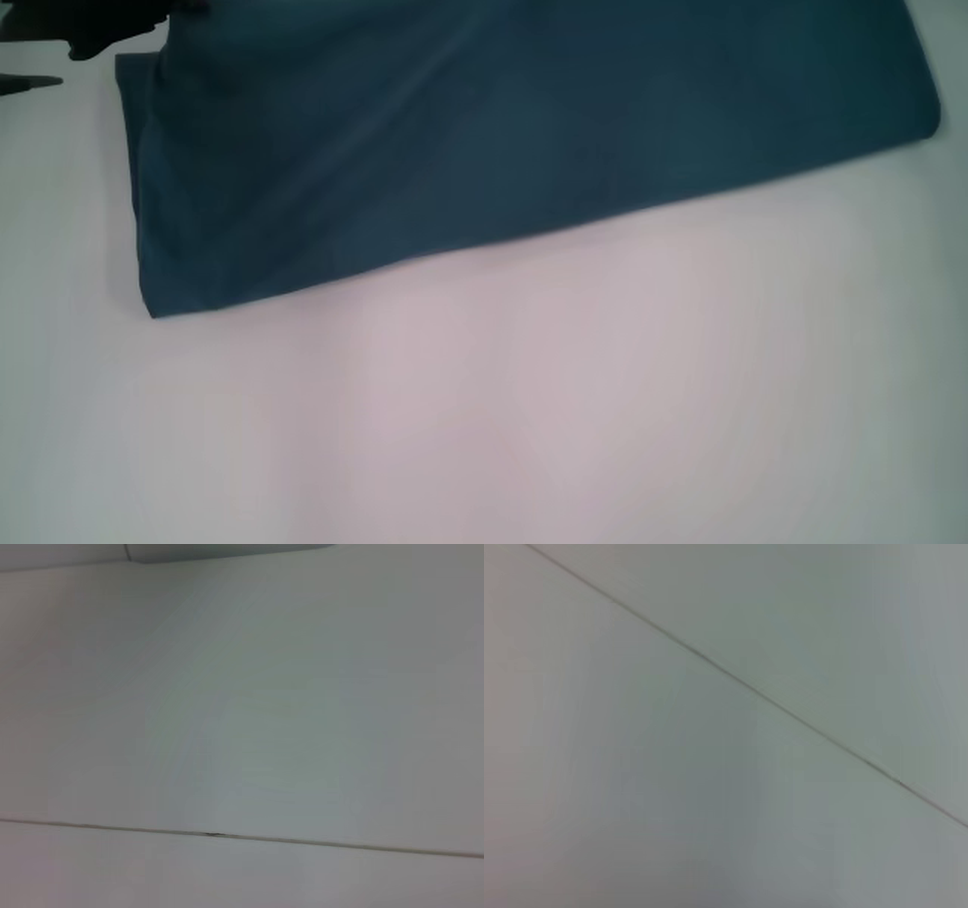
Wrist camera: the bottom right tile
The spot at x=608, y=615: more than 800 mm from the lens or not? no
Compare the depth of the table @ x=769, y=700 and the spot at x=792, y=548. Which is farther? the spot at x=792, y=548
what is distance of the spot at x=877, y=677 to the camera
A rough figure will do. about 49 cm
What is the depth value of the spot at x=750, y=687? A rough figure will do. about 38 cm
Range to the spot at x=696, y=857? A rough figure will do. about 30 cm
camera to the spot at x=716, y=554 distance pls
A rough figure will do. about 41 cm
